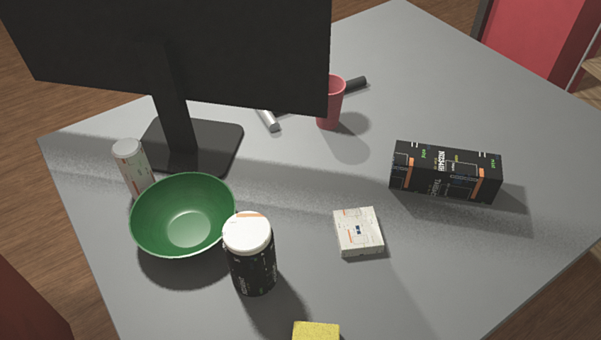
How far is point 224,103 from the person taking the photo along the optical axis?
0.86 m

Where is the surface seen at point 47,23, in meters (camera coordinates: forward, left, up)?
(0.808, 0.458, 0.267)

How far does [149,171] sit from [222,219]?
16.9 centimetres

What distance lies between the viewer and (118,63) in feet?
2.77

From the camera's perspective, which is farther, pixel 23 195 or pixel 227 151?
pixel 23 195

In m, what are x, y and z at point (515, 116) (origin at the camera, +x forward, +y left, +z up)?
(1.038, -0.501, 0.125)

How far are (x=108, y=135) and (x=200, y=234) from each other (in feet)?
1.21

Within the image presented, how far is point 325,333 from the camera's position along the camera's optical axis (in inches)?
26.69

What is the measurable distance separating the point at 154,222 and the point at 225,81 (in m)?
0.29

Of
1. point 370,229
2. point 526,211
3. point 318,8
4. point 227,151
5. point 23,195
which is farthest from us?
point 23,195

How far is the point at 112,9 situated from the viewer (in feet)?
2.48

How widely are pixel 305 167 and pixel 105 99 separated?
1.72m

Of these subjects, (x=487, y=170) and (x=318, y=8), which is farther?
(x=487, y=170)

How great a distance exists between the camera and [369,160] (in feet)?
3.12

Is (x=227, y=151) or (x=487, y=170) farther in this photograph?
(x=227, y=151)

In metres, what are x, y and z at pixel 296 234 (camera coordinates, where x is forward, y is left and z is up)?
(0.830, 0.007, -0.121)

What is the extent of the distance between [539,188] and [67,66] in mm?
970

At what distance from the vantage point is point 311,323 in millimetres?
689

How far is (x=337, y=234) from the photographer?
31.66 inches

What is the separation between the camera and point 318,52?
0.73m

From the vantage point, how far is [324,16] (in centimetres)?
68.3

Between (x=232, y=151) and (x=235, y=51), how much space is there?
25.8 cm

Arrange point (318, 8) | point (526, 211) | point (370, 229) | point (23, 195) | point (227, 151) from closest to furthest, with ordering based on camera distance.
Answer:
point (318, 8) < point (370, 229) < point (526, 211) < point (227, 151) < point (23, 195)
